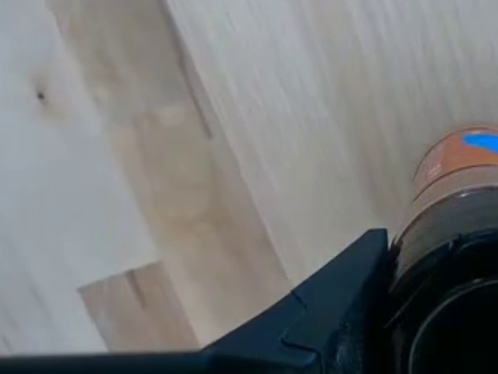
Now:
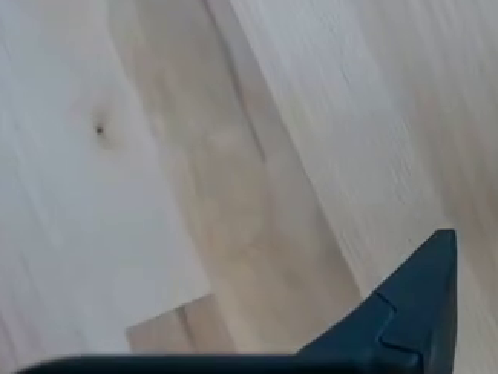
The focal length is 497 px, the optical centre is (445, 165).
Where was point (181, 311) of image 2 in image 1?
[131, 275]
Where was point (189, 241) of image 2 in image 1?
[137, 211]
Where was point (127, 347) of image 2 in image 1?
[82, 304]
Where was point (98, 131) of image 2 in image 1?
[40, 96]
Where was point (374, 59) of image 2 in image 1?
[310, 62]
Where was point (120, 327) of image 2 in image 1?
[73, 286]
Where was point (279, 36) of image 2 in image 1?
[213, 30]
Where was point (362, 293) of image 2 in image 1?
[292, 286]
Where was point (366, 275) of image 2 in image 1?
[293, 266]
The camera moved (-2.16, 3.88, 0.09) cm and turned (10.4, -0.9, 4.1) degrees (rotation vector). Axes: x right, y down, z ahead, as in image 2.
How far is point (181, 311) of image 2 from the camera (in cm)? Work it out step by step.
Match in image 1: (131, 275)
Lens distortion: small
With the camera's turn undone = (131, 275) rotated by (-10.4, 0.9, -4.1) degrees = (135, 397)
Shift in y = 397 - 311 = 86 px
Pixels from centre = 397 - 165 = 232 px
Depth = (focal length × move down - pixels from centre × move ahead) / shift = (497 × 3.88 - 232 × 0.09) / 86 = (1928.36 - 20.88) / 86 = 1907.48 / 86 = 22.2 cm
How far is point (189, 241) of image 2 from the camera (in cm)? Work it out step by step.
Match in image 1: (137, 211)
Lens distortion: small
With the camera's turn undone = (137, 211) rotated by (-10.4, 0.9, -4.1) degrees = (144, 326)
Shift in y = 326 - 241 = 85 px
Pixels from centre = 326 - 165 = 161 px
Depth = (focal length × move down - pixels from centre × move ahead) / shift = (497 × 3.88 - 161 × 0.09) / 85 = (1928.36 - 14.49) / 85 = 1913.87 / 85 = 22.5 cm
